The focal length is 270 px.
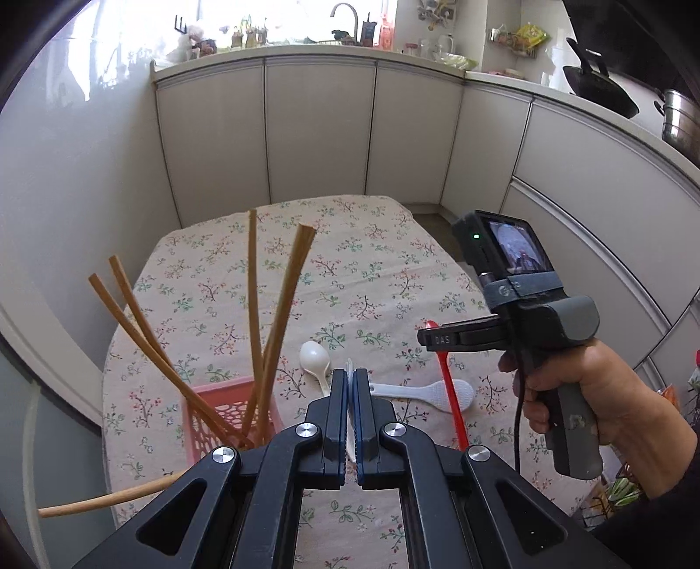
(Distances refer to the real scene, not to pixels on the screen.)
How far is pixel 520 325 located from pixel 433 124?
111.3 cm

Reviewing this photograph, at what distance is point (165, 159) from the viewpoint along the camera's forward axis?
706mm

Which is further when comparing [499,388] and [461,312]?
[461,312]

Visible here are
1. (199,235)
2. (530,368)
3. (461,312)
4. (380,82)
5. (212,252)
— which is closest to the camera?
(530,368)

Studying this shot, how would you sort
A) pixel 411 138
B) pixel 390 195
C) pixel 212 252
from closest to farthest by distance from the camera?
1. pixel 212 252
2. pixel 411 138
3. pixel 390 195

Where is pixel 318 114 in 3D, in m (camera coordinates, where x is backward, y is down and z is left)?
(-0.783, -0.696, 0.118)

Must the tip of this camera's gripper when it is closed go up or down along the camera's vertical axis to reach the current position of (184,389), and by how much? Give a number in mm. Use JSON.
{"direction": "down", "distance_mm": 26}

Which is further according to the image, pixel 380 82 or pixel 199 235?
pixel 380 82

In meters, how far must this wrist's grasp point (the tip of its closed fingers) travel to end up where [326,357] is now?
0.190

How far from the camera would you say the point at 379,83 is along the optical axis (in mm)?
739

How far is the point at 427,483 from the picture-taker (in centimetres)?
5.6

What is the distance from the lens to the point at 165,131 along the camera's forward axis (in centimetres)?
63.2

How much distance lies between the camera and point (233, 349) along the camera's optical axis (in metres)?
0.322

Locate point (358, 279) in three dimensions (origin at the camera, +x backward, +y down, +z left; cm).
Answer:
(-43.5, -4.6, -1.1)

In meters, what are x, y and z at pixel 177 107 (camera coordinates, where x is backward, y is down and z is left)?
(-0.588, -0.689, 0.599)

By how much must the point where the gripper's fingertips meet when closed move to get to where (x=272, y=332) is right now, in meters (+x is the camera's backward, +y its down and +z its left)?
(-0.023, -0.020, 0.046)

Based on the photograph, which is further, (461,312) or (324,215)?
(324,215)

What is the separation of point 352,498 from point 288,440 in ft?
0.671

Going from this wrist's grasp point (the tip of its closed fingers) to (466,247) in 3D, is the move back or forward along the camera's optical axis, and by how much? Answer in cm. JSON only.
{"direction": "forward", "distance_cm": 5.3}

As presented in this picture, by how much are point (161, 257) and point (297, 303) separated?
12.52 inches

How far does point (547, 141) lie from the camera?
0.548 meters

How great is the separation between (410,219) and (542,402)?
1.658ft

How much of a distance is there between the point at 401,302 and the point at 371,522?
0.300m

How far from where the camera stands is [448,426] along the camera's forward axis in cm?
27.4

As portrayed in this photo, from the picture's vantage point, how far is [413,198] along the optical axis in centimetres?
117.0

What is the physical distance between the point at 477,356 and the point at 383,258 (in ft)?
0.782

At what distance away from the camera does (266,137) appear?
796 millimetres
